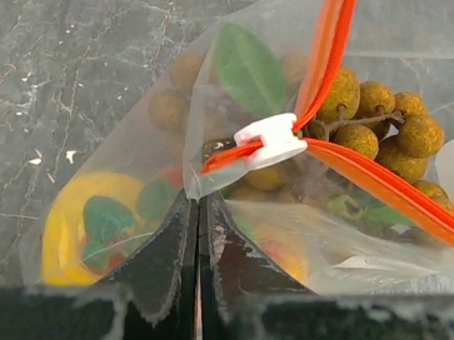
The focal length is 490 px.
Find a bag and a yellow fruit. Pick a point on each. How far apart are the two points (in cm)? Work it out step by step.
Bag: pixel (383, 91), depth: about 24.5 cm
Yellow fruit: pixel (419, 138), depth: about 23.7 cm
Offset in the image plane: about 2.8 cm
Depth offset = 24.5 - 23.7 = 0.8 cm
Distance = sqrt(offset in the image plane^2 + depth offset^2) = sqrt(2.8^2 + 0.8^2) = 2.9 cm
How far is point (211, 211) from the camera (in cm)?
12.0
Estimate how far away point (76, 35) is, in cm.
41.7
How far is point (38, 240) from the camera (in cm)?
32.8
